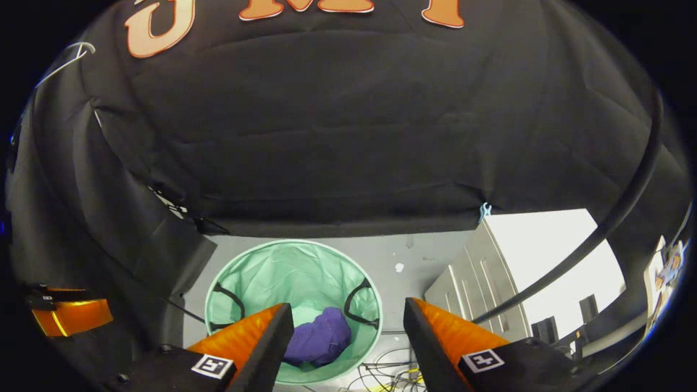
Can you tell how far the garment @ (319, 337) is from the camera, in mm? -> 671 mm
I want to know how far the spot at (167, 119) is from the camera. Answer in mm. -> 590 mm
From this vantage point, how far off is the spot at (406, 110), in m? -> 0.736 m
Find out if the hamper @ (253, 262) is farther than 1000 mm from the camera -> No
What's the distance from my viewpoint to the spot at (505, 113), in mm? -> 744 mm
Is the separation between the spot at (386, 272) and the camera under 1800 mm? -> Yes
